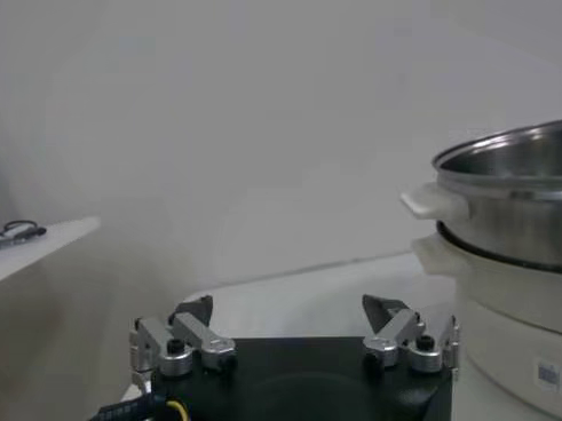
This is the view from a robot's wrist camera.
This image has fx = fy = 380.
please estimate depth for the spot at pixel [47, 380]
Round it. 84 cm.
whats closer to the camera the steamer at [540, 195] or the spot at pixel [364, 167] The steamer at [540, 195].
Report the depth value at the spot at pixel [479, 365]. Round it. 39 cm.
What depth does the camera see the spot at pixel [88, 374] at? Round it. 83 cm.
